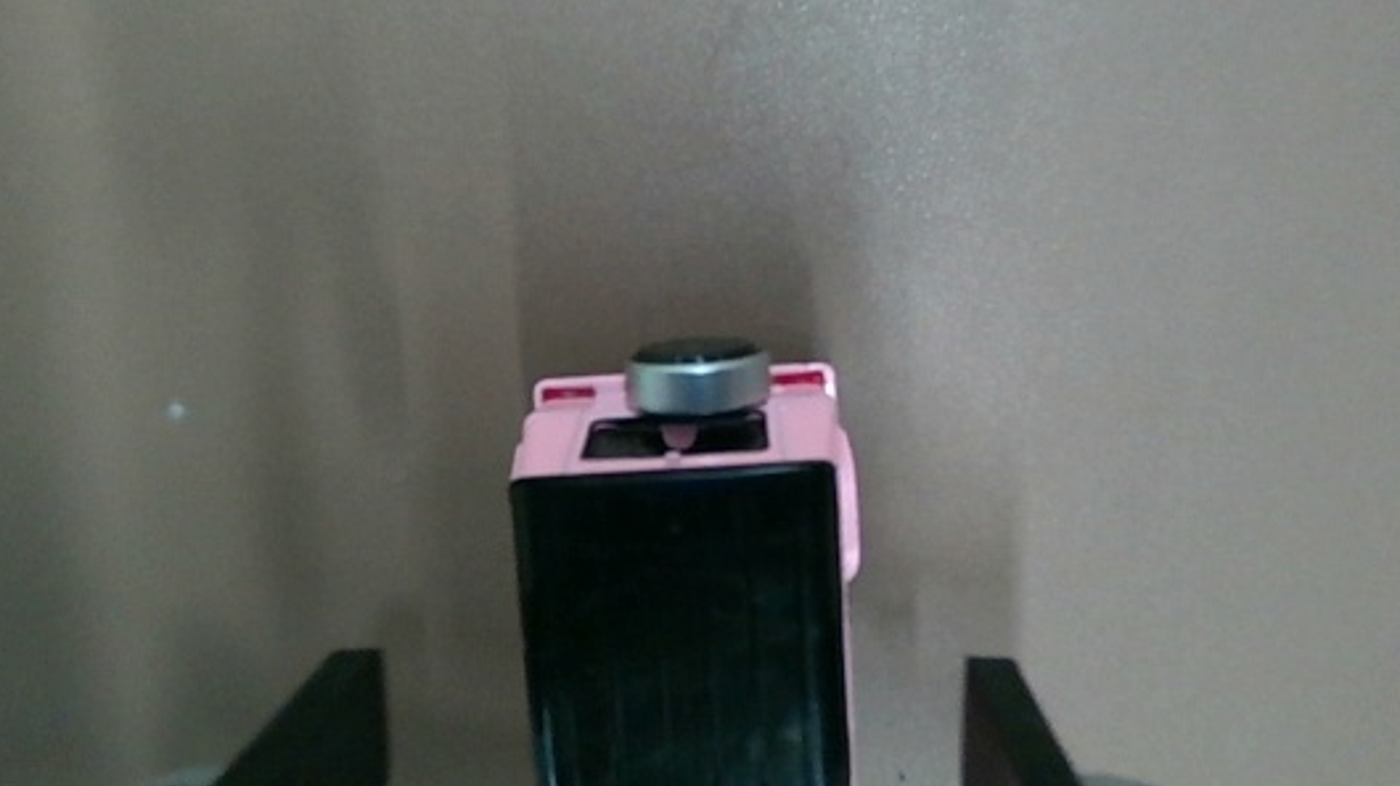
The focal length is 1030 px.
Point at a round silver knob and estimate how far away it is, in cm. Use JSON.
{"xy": [697, 374], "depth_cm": 13.9}
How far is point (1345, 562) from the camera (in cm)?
18.8
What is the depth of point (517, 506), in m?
0.129
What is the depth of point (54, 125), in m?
0.173
